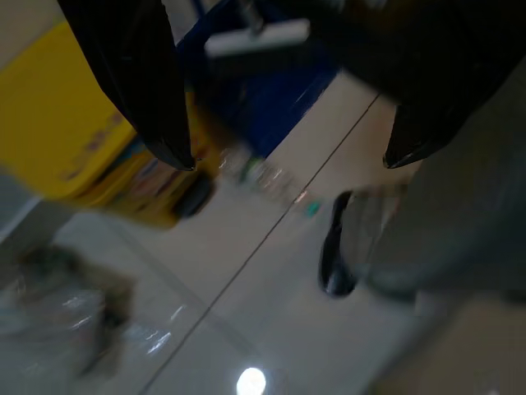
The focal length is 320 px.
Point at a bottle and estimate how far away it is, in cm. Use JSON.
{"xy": [247, 169], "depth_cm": 62.6}
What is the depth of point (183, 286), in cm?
60.6
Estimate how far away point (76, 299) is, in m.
0.52
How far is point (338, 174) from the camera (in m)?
0.64
